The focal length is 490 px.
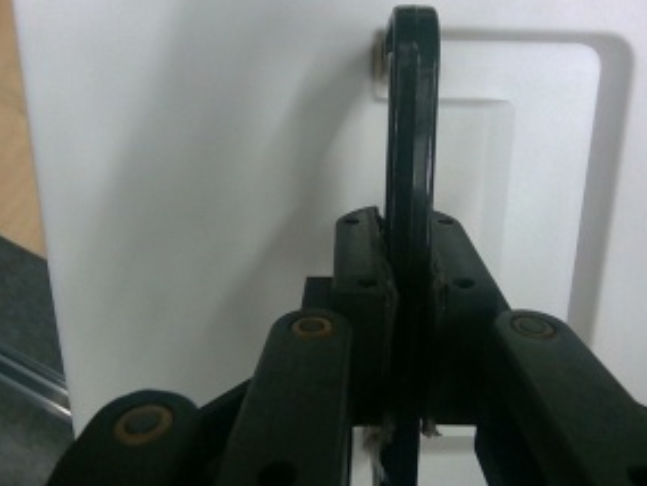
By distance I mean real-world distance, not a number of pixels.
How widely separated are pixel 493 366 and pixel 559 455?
1.9 centimetres

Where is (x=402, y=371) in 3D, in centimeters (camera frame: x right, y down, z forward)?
(1.4, 2.2, 8.5)

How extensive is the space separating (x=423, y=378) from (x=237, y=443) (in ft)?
0.132

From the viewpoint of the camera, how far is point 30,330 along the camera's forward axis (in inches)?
43.61

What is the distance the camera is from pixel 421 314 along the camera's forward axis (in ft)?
0.278

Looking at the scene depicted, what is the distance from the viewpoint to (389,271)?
0.086 m

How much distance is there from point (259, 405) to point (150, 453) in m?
0.013

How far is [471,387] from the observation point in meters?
0.080

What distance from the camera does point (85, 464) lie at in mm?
53

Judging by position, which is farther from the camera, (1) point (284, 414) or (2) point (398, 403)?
(2) point (398, 403)

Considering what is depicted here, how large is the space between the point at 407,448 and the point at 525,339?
31 millimetres

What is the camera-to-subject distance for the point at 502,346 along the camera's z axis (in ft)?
0.226

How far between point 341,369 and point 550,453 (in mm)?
27

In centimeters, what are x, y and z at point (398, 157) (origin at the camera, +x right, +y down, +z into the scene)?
(1.3, -1.4, 8.2)

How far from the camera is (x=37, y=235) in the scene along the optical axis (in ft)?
1.037

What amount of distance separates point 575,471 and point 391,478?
0.044 metres

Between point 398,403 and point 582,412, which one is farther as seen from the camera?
point 398,403

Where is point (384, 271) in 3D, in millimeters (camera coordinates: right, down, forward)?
(11, 5, 85)

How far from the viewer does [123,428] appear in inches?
2.34

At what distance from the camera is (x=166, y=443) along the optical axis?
0.056 m
